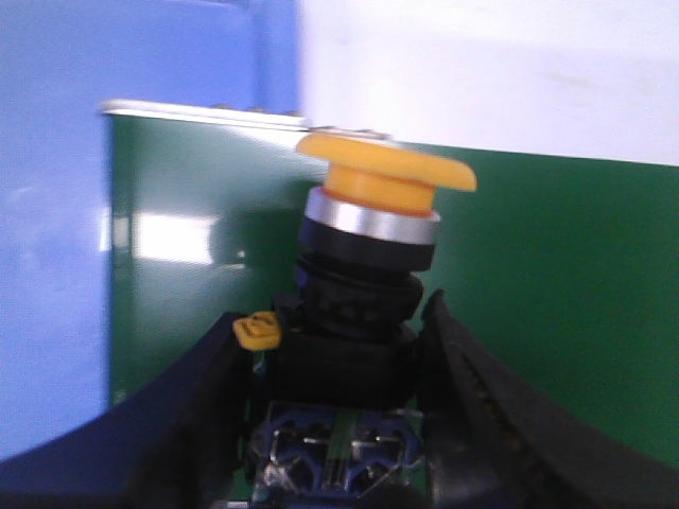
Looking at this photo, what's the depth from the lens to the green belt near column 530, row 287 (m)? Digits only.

0.223

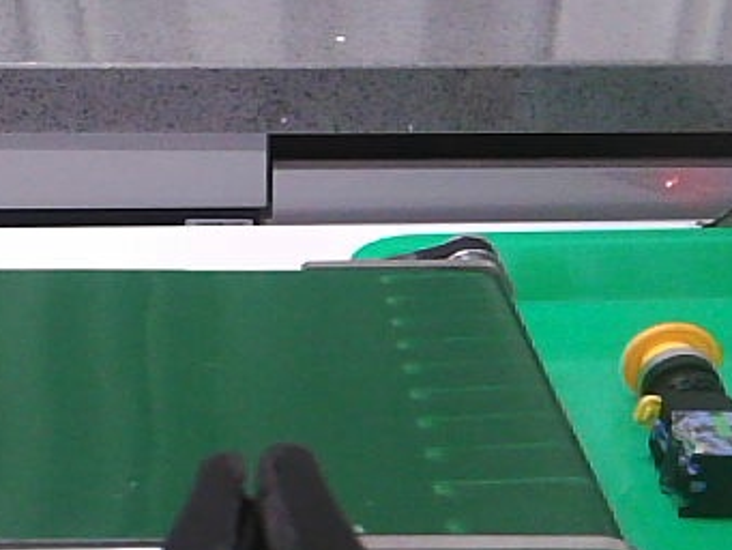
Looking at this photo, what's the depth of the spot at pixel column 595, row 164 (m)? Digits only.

0.602

